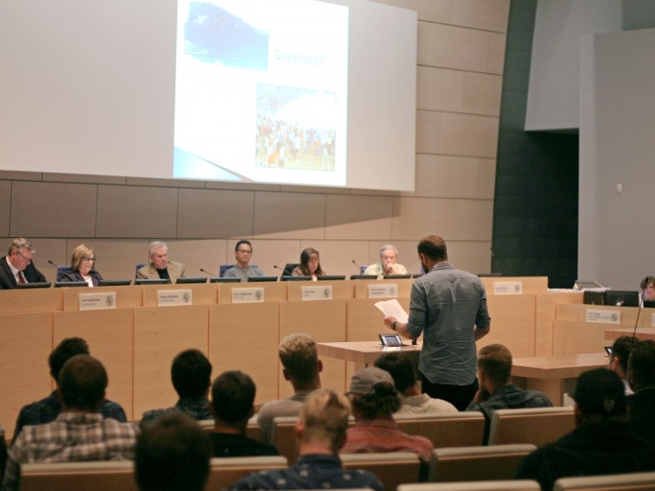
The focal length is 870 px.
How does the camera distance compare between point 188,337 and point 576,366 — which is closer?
point 576,366

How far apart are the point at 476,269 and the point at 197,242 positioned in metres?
4.20

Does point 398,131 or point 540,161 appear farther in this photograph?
point 540,161

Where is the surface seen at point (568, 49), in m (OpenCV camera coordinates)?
(3.21, -2.61, 11.59)

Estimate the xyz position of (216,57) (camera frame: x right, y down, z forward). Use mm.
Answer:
(-1124, -1903, 8787)

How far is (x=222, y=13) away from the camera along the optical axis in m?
8.87

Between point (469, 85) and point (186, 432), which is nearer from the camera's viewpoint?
point (186, 432)

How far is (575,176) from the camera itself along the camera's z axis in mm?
12917

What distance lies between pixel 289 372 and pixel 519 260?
8993mm

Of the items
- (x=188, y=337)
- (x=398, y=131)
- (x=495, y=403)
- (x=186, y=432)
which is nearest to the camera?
(x=186, y=432)

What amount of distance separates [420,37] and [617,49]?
240cm

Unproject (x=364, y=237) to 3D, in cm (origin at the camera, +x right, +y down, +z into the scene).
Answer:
(46, -10, 1066)

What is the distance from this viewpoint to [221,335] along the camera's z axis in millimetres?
6623

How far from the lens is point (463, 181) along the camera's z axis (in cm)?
1153

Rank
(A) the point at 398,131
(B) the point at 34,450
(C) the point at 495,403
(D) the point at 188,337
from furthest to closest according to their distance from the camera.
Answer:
1. (A) the point at 398,131
2. (D) the point at 188,337
3. (C) the point at 495,403
4. (B) the point at 34,450

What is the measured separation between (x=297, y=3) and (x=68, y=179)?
3.13 metres

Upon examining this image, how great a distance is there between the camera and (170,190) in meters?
9.06

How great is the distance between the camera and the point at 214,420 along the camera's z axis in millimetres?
3024

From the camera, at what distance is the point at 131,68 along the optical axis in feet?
27.1

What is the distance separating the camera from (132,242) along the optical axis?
878 cm

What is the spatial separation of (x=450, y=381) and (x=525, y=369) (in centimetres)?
75

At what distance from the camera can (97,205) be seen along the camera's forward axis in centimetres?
856

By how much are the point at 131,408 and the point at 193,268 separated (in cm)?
312
